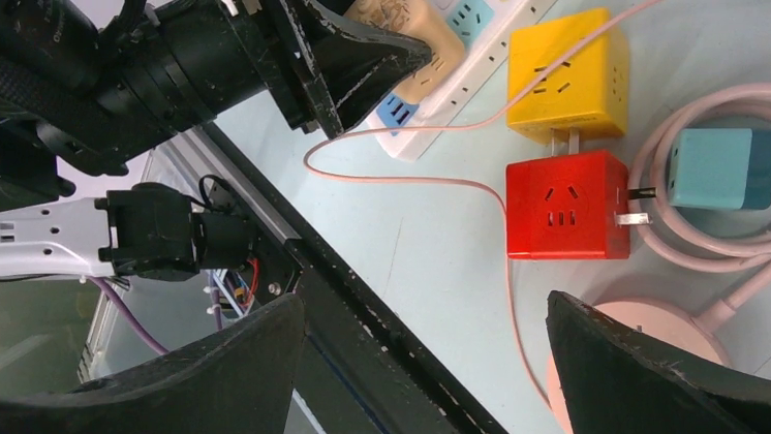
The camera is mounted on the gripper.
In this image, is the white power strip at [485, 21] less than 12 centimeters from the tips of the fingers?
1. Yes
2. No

2

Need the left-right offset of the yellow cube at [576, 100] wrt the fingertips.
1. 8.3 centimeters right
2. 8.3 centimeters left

1

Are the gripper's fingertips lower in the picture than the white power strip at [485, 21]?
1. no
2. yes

2

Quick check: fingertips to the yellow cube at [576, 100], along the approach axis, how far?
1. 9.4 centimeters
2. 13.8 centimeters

2

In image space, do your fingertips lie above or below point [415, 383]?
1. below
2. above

2

